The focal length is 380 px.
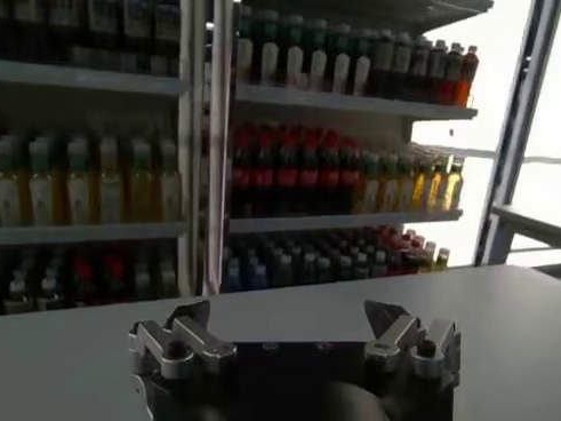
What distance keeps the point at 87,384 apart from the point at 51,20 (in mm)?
814

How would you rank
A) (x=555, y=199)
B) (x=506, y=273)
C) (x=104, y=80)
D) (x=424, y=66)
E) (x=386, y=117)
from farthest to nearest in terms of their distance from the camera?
(x=555, y=199) → (x=386, y=117) → (x=424, y=66) → (x=104, y=80) → (x=506, y=273)

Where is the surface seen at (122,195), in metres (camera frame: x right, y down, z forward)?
(-0.400, -0.039, 0.939)

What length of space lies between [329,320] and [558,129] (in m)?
2.706

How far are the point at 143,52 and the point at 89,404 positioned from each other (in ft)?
2.702

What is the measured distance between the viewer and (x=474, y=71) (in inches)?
50.72

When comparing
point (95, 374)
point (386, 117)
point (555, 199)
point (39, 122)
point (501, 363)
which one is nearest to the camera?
point (95, 374)

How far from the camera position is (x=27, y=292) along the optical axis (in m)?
0.891

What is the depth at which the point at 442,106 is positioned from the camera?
123.4 cm

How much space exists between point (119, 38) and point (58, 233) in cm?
48.4

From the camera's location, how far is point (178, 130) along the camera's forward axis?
1.216m

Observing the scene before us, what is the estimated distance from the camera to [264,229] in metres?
1.086

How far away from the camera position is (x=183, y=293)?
1063 mm

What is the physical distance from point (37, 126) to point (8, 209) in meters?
0.343

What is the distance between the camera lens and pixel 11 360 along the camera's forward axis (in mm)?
351

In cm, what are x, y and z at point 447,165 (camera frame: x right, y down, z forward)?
(57.8, -15.6, 131.7)

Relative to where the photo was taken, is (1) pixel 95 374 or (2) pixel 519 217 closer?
(1) pixel 95 374

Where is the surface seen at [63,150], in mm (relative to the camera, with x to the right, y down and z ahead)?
(-540, -149, 913)

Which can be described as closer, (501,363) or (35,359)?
(35,359)

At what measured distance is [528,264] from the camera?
2680mm

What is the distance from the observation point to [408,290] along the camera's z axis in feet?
1.927

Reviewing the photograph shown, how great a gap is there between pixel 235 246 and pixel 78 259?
487 millimetres

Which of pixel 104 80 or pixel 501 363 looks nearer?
pixel 501 363
